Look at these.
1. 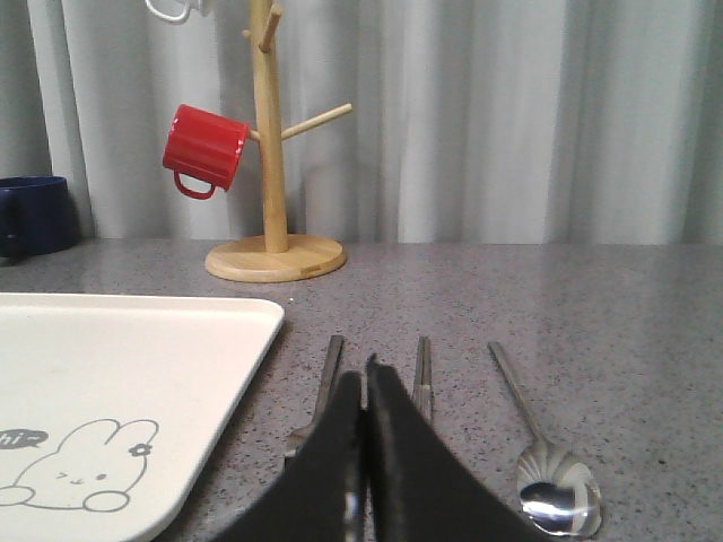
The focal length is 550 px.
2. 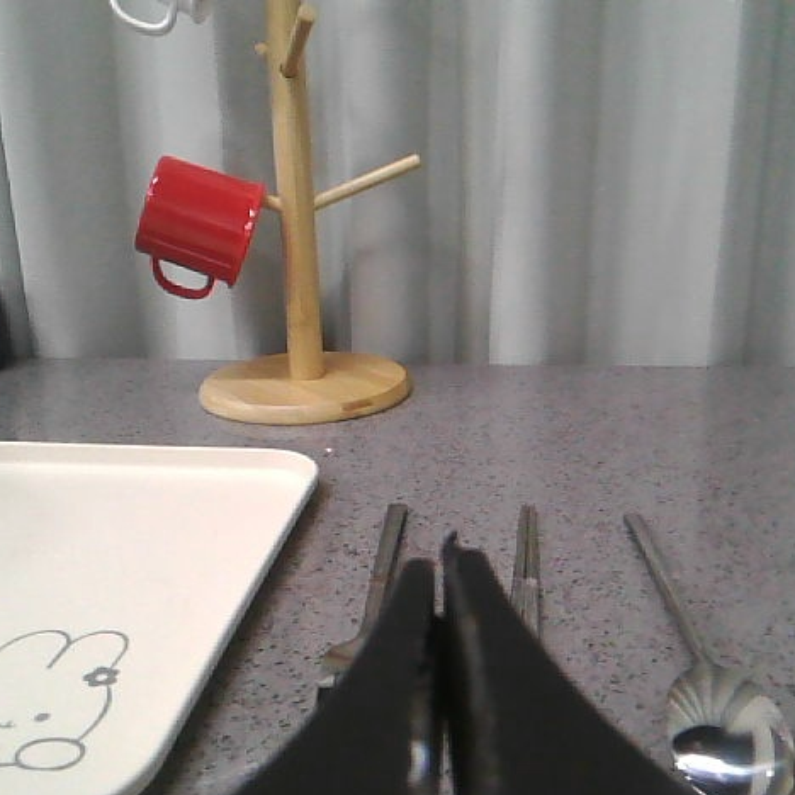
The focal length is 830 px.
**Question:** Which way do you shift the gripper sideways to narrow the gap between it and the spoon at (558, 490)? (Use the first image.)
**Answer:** Right.

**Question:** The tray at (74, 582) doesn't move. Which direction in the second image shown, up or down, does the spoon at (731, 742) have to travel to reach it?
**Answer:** Up.

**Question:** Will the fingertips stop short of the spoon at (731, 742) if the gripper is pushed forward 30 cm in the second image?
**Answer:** No.

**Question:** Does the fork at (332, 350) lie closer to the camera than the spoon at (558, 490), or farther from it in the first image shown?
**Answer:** Farther.

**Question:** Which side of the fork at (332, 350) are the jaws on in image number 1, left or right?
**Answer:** Right.

